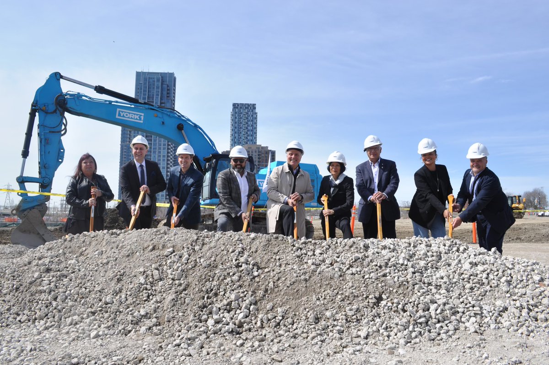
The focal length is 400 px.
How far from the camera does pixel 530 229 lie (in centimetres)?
1673

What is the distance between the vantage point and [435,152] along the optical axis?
4891mm

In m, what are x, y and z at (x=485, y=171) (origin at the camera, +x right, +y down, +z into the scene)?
(2.42, -0.12, 4.59)

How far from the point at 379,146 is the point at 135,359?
372 centimetres

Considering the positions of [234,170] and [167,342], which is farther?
[234,170]

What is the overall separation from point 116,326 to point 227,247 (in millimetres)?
1248

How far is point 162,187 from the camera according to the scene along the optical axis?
18.0 feet

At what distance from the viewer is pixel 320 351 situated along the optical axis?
9.52 ft

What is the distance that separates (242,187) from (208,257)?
1.46 metres

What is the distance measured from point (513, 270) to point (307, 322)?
209cm

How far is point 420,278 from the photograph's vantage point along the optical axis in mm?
3654

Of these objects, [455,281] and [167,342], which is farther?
[455,281]

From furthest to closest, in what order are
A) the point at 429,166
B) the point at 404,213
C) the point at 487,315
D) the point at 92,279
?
the point at 404,213, the point at 429,166, the point at 92,279, the point at 487,315

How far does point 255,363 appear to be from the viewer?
2.72 meters

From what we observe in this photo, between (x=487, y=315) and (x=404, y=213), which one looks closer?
(x=487, y=315)

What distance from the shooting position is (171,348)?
294 centimetres

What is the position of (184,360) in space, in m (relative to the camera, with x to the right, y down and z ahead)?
(-0.63, 1.24, 2.79)

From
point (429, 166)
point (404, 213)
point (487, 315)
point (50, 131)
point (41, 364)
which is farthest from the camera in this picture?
point (404, 213)

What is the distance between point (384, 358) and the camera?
2.76 m

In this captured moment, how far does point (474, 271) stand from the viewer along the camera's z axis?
3746mm

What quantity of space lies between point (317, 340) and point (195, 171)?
3146 mm

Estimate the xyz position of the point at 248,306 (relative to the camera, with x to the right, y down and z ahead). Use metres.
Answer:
(-0.22, 1.05, 3.38)

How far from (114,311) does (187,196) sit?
2164mm
